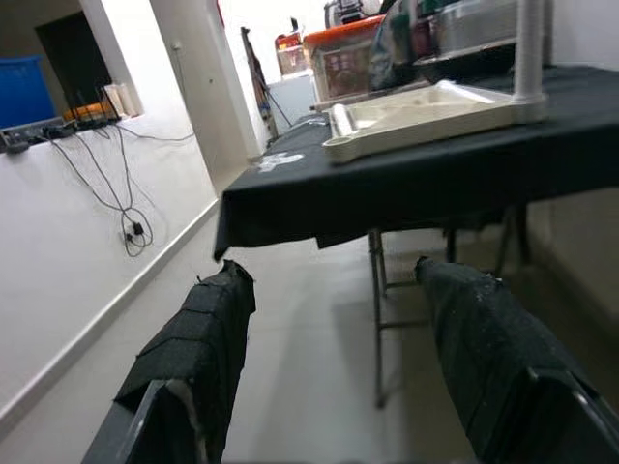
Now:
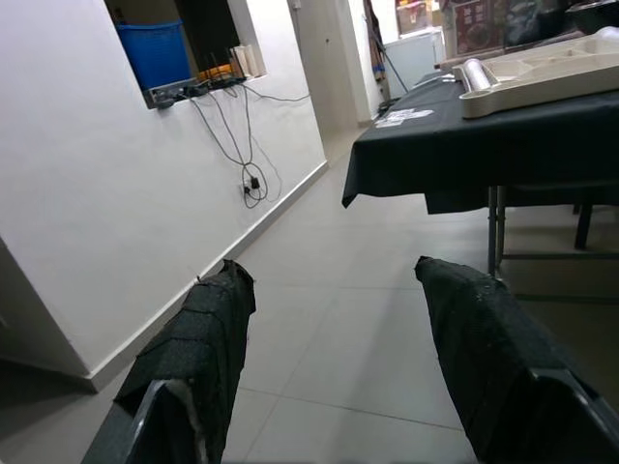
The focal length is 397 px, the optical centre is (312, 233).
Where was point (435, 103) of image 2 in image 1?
[307, 147]
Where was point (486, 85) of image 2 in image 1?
[349, 131]
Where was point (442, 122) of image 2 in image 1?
[311, 168]
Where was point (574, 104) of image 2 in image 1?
[421, 151]
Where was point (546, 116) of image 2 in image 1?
[399, 162]
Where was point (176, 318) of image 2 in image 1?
on the gripper
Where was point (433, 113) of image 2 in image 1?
[304, 158]
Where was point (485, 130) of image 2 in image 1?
[347, 175]
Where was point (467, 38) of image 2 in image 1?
[336, 82]
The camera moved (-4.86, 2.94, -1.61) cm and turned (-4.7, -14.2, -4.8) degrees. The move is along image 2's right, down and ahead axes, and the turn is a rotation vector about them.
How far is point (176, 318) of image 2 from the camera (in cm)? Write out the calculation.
Same point in image 1: it moves with the camera, so can't triangulate
Estimated depth ≈ 7.8 cm
